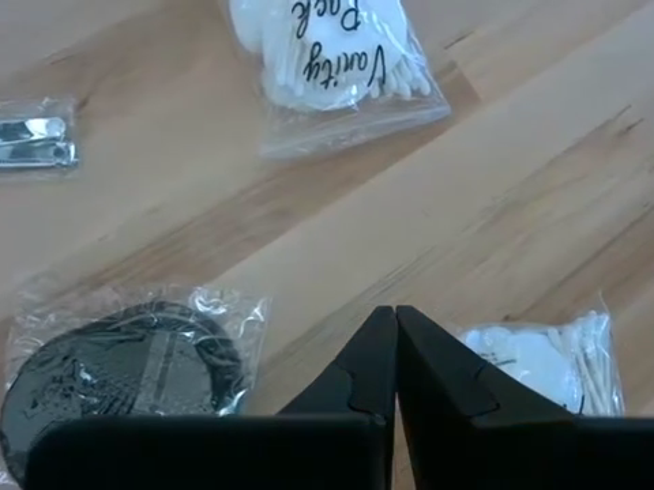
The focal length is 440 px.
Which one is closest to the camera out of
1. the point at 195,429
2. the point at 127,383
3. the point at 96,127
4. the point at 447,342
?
the point at 195,429

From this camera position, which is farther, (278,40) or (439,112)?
(439,112)

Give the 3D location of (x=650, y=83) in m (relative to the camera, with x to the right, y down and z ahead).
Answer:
(0.190, -0.095, 0.244)

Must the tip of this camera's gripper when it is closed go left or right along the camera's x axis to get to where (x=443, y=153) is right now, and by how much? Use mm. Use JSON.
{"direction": "right", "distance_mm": 42}

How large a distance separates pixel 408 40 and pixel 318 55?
5.4 centimetres

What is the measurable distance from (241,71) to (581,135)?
0.185 m

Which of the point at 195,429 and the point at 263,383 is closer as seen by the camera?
the point at 195,429

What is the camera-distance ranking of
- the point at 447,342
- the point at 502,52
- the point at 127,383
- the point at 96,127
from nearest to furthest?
the point at 447,342 < the point at 127,383 < the point at 96,127 < the point at 502,52

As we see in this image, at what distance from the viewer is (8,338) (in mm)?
195

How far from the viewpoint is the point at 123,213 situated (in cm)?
20.8

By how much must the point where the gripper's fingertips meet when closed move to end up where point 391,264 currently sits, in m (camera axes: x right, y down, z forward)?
(0.014, -0.010, 0.106)

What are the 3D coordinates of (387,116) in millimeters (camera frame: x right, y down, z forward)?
(31, -65, 222)

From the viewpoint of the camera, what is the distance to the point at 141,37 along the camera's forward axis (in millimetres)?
223

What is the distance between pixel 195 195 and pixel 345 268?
0.079 metres

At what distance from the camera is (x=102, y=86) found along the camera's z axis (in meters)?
0.218

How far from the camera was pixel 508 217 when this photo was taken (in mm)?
223

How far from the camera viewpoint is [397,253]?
0.706 ft

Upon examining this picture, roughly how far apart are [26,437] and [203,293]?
0.088 m

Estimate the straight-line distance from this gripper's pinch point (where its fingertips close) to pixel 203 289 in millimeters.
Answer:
122

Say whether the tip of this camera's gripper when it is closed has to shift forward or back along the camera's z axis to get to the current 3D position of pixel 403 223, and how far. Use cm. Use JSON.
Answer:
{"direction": "forward", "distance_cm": 11.0}

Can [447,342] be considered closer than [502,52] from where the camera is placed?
Yes

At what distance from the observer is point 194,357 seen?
0.633 ft

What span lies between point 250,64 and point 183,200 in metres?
0.076

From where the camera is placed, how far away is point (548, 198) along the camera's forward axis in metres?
0.227

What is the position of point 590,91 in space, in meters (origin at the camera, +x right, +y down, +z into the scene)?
(0.150, -0.087, 0.240)

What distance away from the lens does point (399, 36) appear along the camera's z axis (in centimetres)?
22.0

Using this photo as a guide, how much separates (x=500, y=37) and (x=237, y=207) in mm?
173
